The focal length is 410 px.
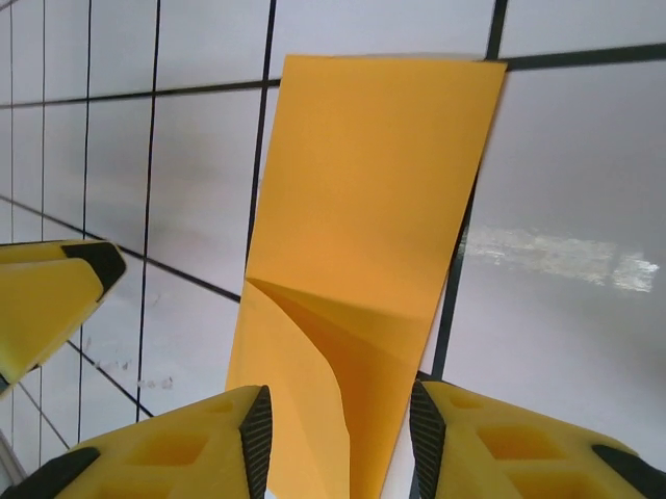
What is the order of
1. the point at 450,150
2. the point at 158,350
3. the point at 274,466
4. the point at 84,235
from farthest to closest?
the point at 84,235 > the point at 158,350 > the point at 274,466 > the point at 450,150

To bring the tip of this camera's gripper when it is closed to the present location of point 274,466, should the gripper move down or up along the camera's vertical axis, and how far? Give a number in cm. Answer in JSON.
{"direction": "down", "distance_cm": 6.4}

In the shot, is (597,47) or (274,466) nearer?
(597,47)

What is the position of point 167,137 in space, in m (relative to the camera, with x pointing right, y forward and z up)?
(-0.095, 0.235, 0.067)

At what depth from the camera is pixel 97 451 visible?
64 mm

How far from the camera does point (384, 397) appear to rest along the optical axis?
0.149 metres

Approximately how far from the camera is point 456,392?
8.3 cm

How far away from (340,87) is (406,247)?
2.60 inches

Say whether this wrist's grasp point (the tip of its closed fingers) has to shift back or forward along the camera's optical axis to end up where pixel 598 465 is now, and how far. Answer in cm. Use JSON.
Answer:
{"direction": "back", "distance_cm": 3.5}

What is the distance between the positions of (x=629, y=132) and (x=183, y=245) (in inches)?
8.04

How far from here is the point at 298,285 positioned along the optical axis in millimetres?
174

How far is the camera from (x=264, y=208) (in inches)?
7.26

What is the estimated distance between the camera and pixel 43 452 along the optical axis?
1.370 feet

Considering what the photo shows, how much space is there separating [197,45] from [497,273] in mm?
188

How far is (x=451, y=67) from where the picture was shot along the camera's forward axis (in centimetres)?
12.7

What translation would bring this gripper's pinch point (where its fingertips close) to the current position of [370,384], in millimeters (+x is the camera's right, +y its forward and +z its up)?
(12, 59, -14)

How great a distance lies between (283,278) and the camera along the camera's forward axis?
179 millimetres

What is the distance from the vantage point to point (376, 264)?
14.8cm

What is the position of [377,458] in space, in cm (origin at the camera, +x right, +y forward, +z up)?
(1.7, 15.3, -7.7)

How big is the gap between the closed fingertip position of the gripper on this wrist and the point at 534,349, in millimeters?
60

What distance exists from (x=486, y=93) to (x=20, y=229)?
19.19 inches

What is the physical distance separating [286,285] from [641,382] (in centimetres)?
12.5

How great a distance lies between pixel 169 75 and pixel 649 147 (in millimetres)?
228

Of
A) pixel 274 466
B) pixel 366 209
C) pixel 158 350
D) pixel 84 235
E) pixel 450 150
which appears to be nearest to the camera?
pixel 450 150

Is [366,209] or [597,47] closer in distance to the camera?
[597,47]

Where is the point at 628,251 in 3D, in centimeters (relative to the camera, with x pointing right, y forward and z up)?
(7.3, 10.1, 0.1)

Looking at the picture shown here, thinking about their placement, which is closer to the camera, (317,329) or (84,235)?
(317,329)
